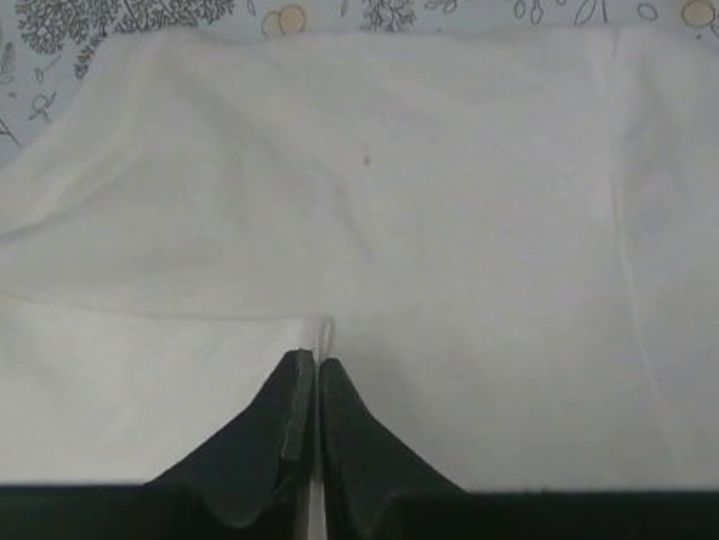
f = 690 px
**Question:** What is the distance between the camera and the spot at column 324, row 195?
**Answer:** 20.9 cm

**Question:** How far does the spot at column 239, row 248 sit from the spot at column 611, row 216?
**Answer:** 10.9 cm

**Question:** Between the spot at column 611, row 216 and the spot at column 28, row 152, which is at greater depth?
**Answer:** the spot at column 28, row 152

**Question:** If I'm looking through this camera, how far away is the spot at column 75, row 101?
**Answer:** 23.1 cm

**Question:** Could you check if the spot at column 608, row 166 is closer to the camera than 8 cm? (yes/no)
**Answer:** no

